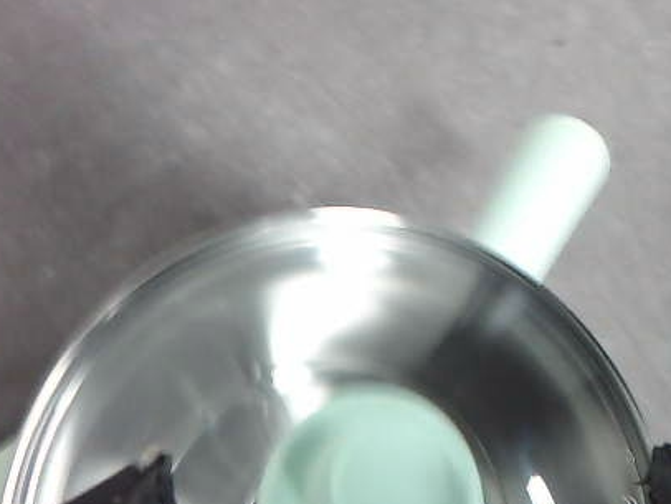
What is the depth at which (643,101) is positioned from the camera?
0.425 metres

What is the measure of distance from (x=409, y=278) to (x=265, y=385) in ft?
0.174

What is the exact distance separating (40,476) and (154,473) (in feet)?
0.241

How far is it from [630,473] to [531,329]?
0.047m

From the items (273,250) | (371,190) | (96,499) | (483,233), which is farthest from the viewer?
(371,190)

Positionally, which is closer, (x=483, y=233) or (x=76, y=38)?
(x=483, y=233)

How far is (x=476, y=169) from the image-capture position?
0.393 meters

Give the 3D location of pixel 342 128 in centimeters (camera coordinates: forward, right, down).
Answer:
(39.4, 0.4, -6.4)

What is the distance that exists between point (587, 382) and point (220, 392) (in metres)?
0.104

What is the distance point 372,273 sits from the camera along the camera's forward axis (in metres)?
0.218

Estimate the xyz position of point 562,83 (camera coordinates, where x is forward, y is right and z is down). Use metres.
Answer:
(0.423, 0.129, -0.096)

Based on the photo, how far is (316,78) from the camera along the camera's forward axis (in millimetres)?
405

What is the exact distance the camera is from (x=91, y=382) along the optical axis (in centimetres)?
18.9

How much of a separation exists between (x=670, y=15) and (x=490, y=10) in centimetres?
11.8

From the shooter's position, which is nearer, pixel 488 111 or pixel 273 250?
pixel 273 250

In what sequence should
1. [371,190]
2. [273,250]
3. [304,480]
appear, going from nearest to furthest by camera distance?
[304,480] < [273,250] < [371,190]

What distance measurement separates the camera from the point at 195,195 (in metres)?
0.368

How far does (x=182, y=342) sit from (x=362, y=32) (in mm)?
266

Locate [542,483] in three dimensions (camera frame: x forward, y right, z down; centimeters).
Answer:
(20.8, 5.9, 6.6)

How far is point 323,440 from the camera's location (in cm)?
15.3

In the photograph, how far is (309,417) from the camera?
0.537 feet

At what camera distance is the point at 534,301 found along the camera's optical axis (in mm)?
210

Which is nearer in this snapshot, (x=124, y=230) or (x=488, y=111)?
(x=124, y=230)
